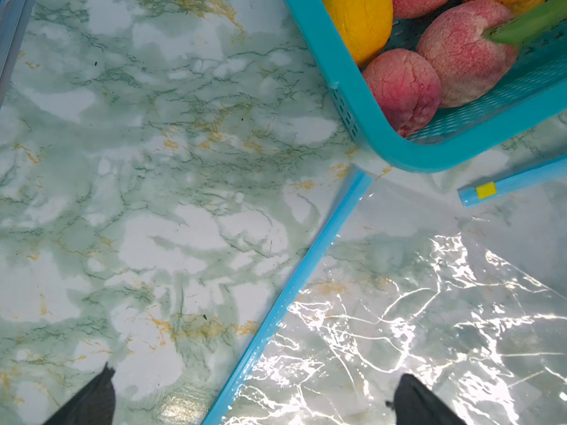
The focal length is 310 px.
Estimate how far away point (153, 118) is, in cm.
27.2
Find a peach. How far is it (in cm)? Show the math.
Location: (401, 87)
Opposite edges: (386, 52), (427, 123)
Span in pixels = √((427 - 386)² + (123 - 52)²) = 82 px
True span ≈ 5.5 cm
Distance = focal length · true span / span in pixels = 310 · 5.5 / 82 = 20.8 cm
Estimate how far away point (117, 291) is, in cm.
25.9
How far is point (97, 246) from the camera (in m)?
0.263
